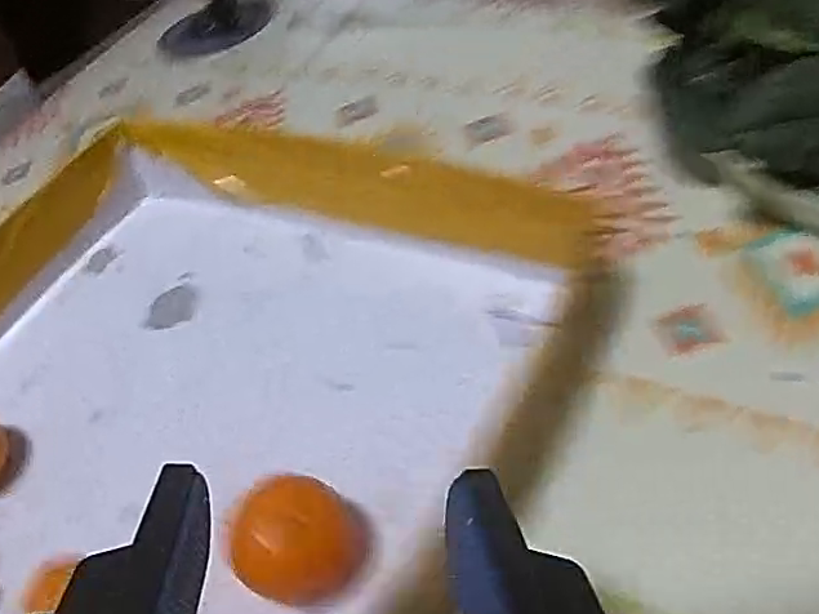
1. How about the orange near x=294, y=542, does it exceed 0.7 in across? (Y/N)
Y
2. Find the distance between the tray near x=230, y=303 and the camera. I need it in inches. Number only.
12.0
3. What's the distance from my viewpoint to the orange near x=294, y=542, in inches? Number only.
7.7
